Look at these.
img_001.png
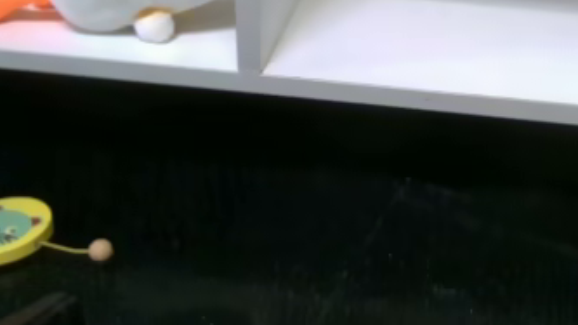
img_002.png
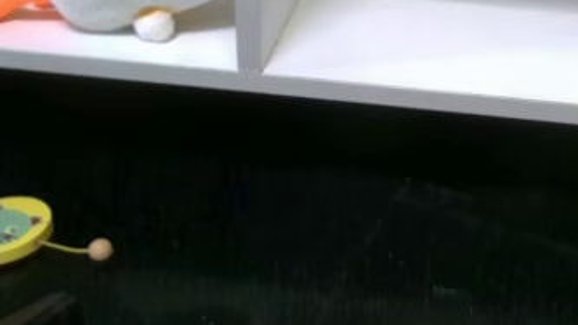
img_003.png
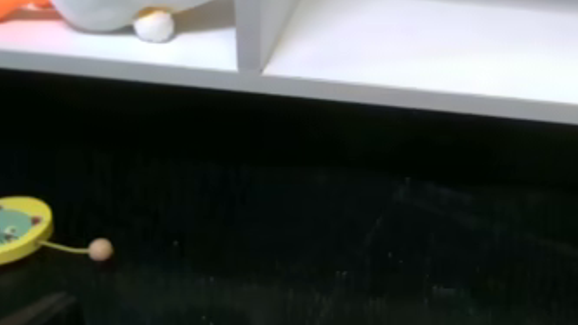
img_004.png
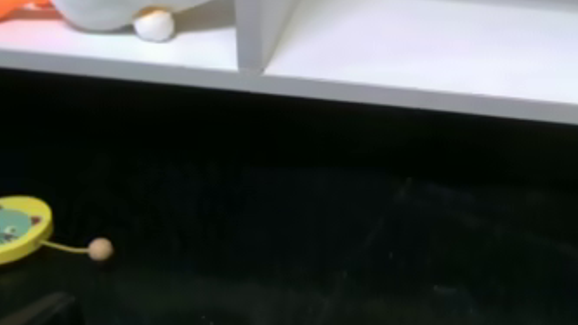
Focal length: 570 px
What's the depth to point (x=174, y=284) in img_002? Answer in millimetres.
313
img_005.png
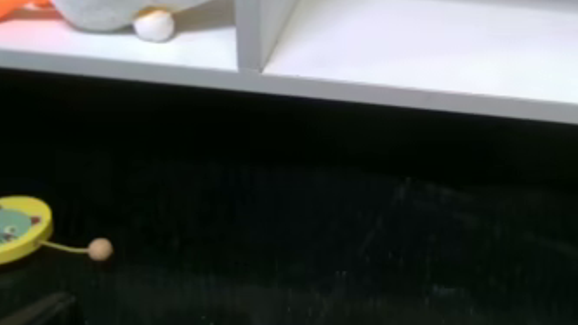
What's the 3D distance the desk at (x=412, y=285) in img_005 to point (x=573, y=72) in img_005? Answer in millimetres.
156
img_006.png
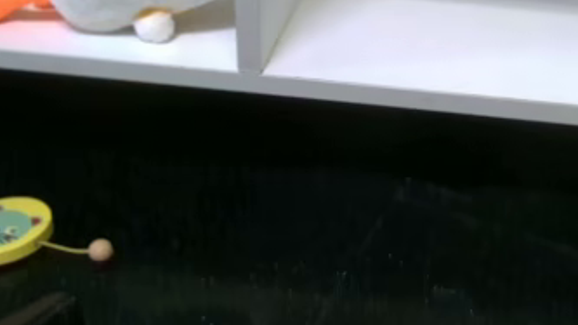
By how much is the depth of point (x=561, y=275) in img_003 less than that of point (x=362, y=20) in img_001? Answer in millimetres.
69
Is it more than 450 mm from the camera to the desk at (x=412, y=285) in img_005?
no
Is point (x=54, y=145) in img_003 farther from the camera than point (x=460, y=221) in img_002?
yes
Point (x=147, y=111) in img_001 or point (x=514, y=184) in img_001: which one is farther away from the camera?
point (x=147, y=111) in img_001
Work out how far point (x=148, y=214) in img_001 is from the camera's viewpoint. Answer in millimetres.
359
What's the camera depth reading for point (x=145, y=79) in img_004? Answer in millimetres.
332
